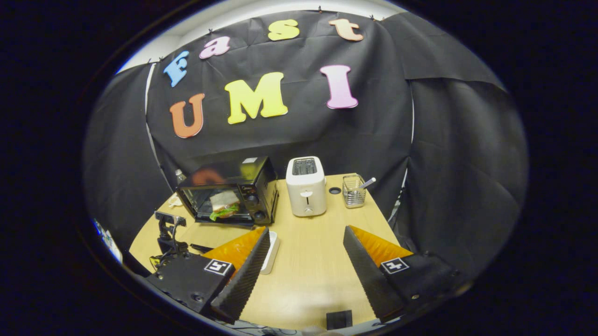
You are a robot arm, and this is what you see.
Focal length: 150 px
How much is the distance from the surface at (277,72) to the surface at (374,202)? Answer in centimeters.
About 85.0 cm
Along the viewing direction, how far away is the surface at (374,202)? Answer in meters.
About 0.505 m
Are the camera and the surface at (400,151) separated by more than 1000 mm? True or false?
False
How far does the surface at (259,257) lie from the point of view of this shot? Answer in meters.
About 0.100 m
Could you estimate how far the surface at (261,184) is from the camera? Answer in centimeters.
About 44.1 cm
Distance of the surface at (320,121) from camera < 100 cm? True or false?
True
